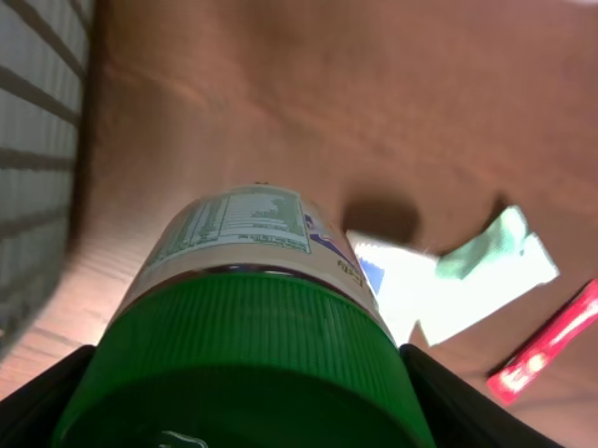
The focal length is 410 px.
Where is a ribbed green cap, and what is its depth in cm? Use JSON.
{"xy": [244, 361], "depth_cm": 5.9}
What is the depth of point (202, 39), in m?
0.37
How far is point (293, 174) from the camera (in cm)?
38.4
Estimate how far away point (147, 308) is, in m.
0.08
